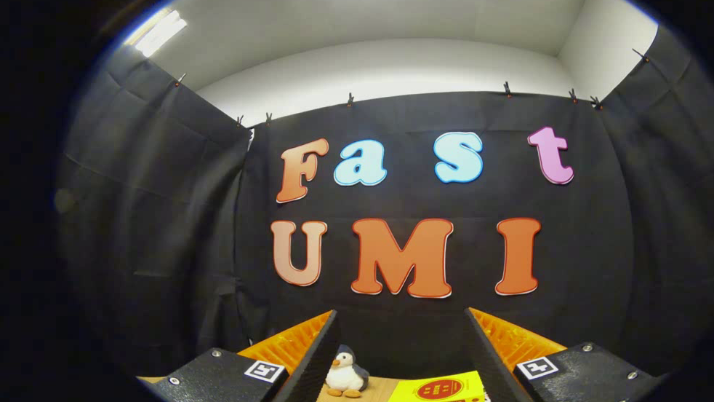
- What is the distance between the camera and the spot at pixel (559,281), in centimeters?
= 57
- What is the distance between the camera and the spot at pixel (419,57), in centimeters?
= 153
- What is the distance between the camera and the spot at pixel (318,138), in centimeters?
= 120
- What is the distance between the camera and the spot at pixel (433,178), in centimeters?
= 88
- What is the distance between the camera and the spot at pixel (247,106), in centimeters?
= 182
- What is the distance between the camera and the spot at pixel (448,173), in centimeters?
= 87
